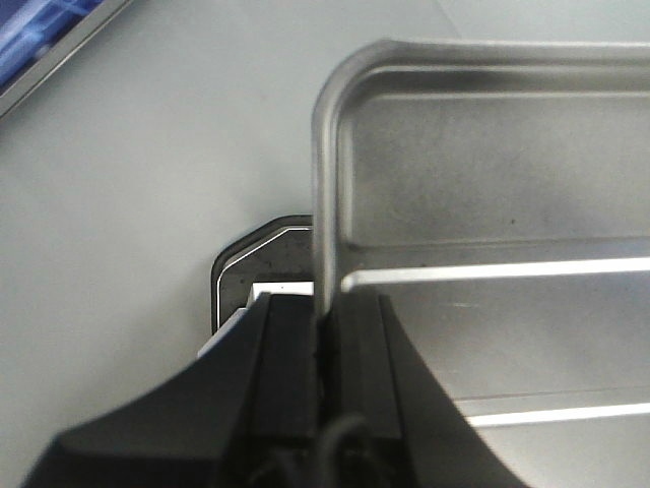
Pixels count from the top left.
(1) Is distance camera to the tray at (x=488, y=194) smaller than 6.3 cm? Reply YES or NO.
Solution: NO
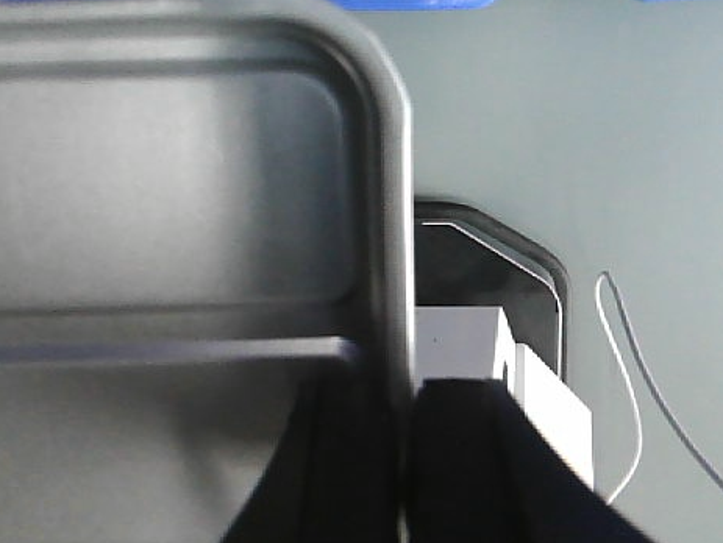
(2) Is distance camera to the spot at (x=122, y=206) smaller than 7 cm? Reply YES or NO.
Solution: NO
